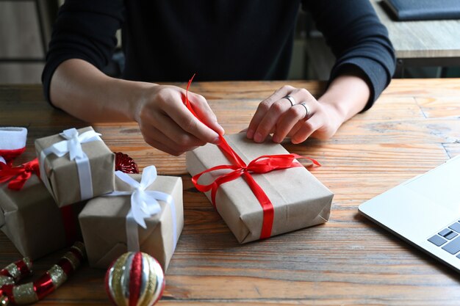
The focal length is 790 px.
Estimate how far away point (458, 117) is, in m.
1.214
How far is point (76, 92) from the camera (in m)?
1.195
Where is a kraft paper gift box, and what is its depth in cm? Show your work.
Position in the image: (275, 184)
Opposite edges: (186, 159), (327, 218)
Size in pixels = √((327 - 186)² + (218 - 159)²) = 153 px
True size ≈ 18.6 cm
Depth = focal length × true size / size in pixels = 790 × 18.6 / 153 = 96.0 cm
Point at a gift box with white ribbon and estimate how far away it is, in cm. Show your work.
Position in the image: (134, 219)
Opposite edges: (85, 245), (181, 192)
Size in pixels = √((181 - 85)² + (245 - 192)²) = 110 px
True size ≈ 12.3 cm
Depth = focal length × true size / size in pixels = 790 × 12.3 / 110 = 88.3 cm
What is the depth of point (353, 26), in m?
1.382
